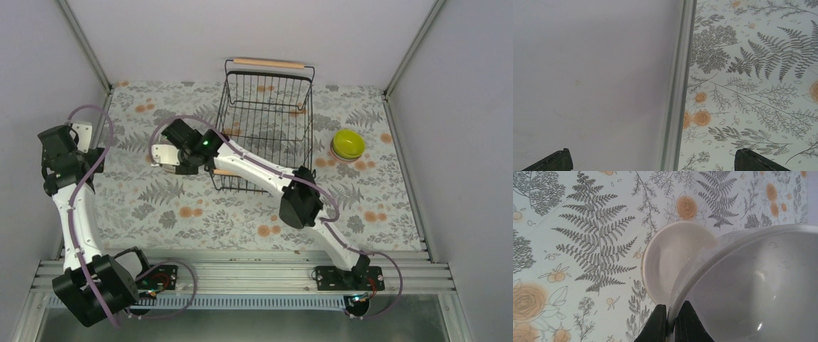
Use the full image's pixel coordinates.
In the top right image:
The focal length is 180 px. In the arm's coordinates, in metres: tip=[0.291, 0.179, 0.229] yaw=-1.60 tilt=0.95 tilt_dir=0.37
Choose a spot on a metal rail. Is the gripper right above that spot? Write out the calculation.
Metal rail: pixel (676, 101)
Spot straight below the gripper: (719, 167)
Gap right in the picture ≈ -0.071 m
Gap up in the picture ≈ 0.132 m
Picture right, in the arm's axes = (cos(yaw), sin(yaw)) = (cos(-1.60), sin(-1.60)) = (-0.029, -1.000)
Picture up, in the arm's axes = (-sin(yaw), cos(yaw)) = (1.000, -0.029)
Move = gap right · picture right + gap up · picture up = -0.071 · (-0.029, -1.000) + 0.132 · (1.000, -0.029) = (0.134, 0.067) m
Goal = tip + move = (0.291, 0.179) + (0.134, 0.067) = (0.425, 0.246) m
Distance to move = √(0.134² + 0.067²) = 0.150 m
Lined up (within 0.02 m)? 0.150 ≥ 0.02, so no
